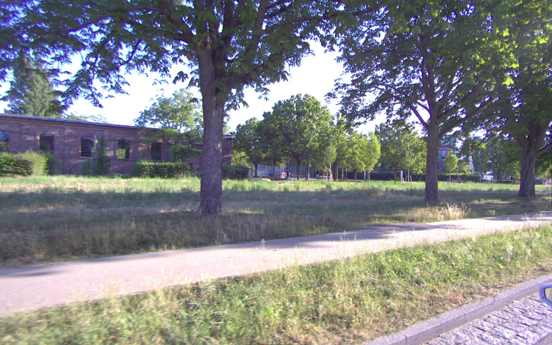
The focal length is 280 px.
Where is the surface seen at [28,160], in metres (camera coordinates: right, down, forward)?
(-20.94, -1.15, 23.72)

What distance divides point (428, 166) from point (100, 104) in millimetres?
13217

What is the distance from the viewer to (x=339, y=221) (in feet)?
25.2

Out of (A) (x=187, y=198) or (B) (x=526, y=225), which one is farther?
(A) (x=187, y=198)

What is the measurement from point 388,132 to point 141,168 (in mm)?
39479

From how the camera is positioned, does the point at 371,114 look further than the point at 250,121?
No

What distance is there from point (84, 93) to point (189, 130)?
1186 inches

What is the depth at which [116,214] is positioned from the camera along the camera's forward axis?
6.68 meters

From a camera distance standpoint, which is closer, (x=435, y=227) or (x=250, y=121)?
(x=435, y=227)

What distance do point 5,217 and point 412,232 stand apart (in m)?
8.84

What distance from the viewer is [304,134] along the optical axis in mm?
35698

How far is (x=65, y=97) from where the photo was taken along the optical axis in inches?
340

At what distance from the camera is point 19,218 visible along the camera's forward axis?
5.75 metres

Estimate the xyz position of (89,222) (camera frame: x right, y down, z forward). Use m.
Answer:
(-3.83, 0.93, 5.76)

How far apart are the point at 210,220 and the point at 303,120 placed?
30994 millimetres

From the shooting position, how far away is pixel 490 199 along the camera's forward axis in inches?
583

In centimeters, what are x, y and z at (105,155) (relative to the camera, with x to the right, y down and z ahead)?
(-2346, -243, 3858)

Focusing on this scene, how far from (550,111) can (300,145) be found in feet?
75.4

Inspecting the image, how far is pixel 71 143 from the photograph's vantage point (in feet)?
121

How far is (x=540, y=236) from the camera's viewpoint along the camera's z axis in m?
6.63

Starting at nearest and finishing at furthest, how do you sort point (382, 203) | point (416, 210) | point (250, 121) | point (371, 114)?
point (416, 210)
point (382, 203)
point (371, 114)
point (250, 121)

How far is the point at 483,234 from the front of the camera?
263 inches

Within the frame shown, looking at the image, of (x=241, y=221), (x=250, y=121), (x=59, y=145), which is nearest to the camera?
(x=241, y=221)
